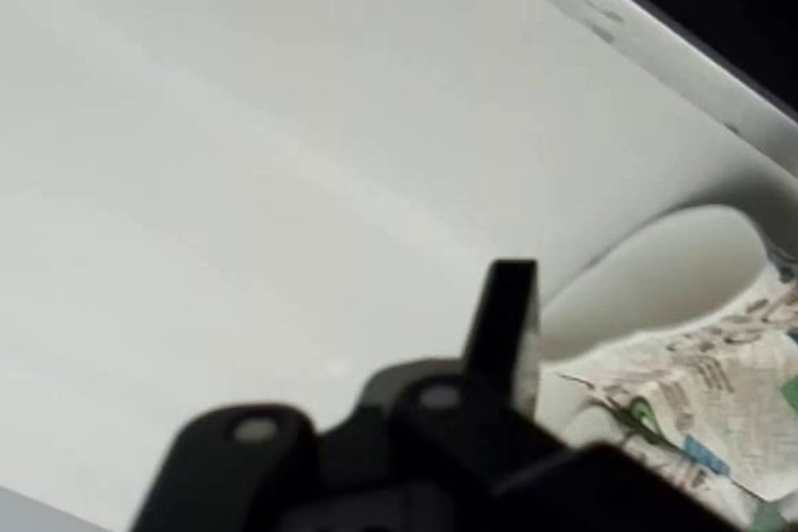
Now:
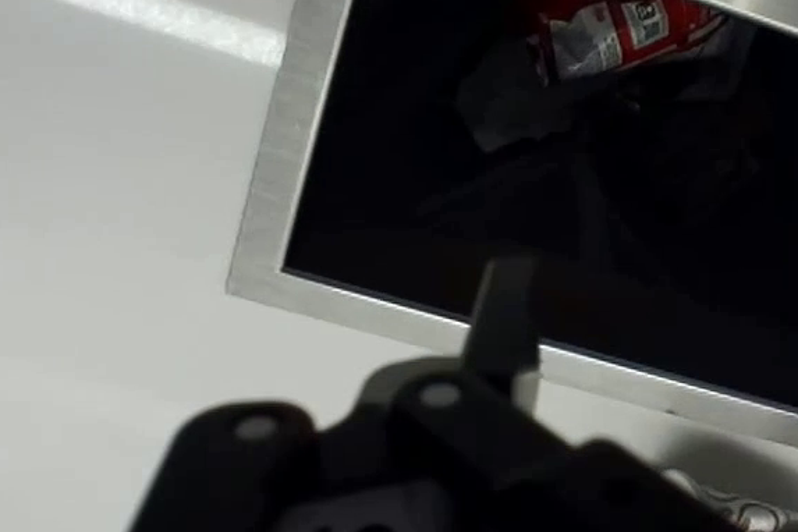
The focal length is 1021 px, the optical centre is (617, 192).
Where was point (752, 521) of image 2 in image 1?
out of view
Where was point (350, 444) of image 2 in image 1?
on the gripper
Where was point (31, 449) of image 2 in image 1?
out of view
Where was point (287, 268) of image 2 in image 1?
out of view
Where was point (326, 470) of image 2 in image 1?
on the gripper
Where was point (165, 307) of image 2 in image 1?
out of view
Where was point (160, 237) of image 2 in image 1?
out of view
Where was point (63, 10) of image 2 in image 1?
out of view
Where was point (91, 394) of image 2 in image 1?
out of view
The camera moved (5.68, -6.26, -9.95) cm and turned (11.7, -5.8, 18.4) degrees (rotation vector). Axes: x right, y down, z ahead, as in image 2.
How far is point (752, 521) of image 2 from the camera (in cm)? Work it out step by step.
Same point in image 1: out of view, so can't triangulate
Estimated depth ≈ 41.6 cm
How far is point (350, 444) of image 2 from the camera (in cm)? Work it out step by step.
Same point in image 1: it moves with the camera, so can't triangulate
Estimated depth ≈ 11.3 cm
